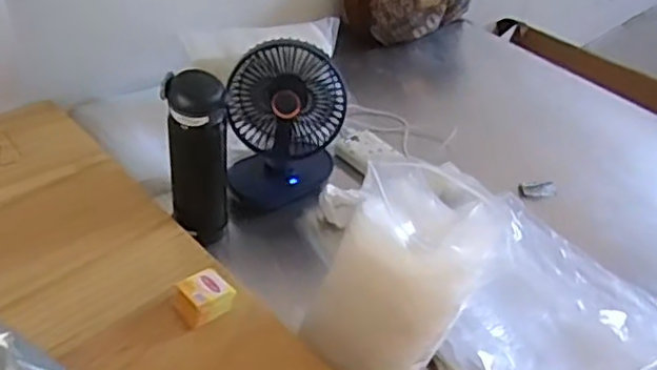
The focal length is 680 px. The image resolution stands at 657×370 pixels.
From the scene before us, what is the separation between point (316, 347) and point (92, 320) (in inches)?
9.11

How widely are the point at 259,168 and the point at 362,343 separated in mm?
354

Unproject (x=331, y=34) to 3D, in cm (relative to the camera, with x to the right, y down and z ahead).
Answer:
(0.4, -22.4, 100.5)

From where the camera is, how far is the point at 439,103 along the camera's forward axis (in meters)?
1.36

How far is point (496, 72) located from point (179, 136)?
0.80 meters

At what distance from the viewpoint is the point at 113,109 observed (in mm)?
933

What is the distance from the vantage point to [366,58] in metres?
1.25

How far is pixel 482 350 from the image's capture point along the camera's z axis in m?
0.72

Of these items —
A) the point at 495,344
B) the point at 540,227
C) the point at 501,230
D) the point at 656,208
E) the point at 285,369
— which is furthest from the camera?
the point at 656,208

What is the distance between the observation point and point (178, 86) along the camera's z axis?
0.71 m

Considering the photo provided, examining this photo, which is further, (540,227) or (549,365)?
(540,227)

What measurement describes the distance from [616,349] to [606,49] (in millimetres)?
2137

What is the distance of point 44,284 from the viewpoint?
71.4 cm

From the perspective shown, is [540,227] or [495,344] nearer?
[495,344]

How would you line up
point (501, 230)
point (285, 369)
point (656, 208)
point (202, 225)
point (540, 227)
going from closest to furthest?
point (501, 230) → point (285, 369) → point (202, 225) → point (540, 227) → point (656, 208)

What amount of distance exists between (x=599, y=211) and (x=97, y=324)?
2.971 ft

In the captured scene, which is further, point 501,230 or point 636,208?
point 636,208

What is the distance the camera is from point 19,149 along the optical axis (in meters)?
0.86

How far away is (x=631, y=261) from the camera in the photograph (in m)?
1.12

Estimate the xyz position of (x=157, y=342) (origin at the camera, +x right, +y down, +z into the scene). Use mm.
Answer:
(-171, 157, 677)

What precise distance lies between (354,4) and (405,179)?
67.1 cm

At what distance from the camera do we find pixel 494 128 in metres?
1.38

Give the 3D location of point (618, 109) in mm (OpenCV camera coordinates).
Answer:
(517, -134, 1210)
